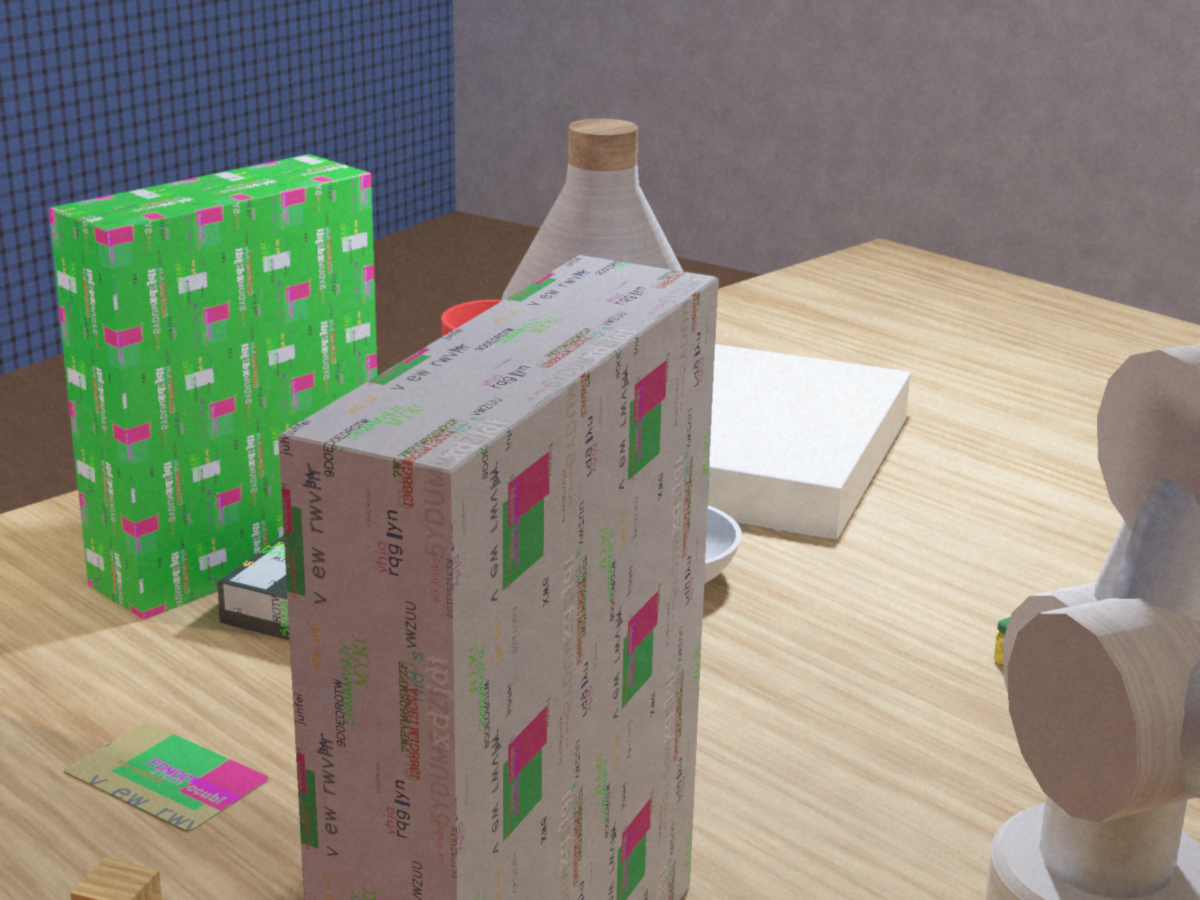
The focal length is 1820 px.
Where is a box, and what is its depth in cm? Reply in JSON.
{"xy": [205, 360], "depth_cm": 99.4}
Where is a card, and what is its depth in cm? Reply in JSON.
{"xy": [167, 776], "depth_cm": 87.4}
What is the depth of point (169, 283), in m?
0.963
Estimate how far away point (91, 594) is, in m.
1.043
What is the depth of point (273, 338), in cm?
102.4
